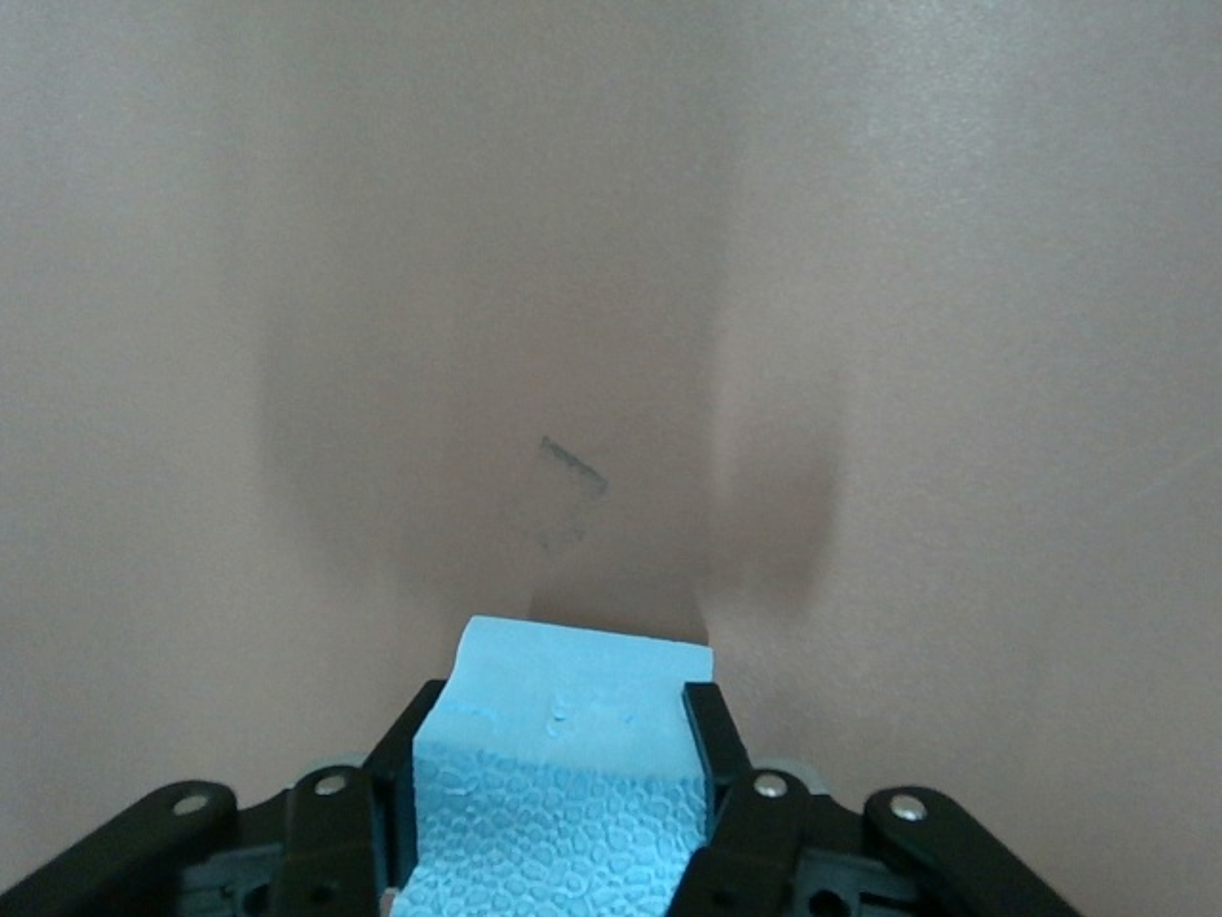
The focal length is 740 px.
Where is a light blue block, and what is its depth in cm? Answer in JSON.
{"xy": [558, 763], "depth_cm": 13.1}
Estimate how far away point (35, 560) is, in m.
0.211
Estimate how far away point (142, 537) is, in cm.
20.5
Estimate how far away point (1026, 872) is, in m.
0.094
